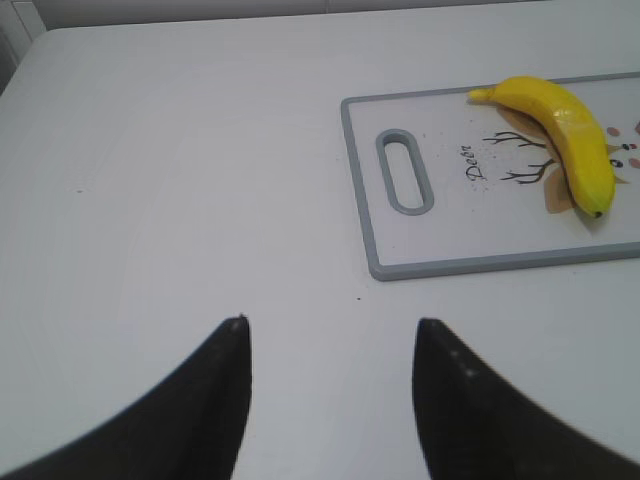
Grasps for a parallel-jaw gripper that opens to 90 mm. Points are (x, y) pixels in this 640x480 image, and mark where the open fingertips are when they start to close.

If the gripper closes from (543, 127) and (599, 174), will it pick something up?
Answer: No

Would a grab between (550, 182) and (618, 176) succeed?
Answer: No

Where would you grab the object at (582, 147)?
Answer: [[527, 147], [606, 137]]

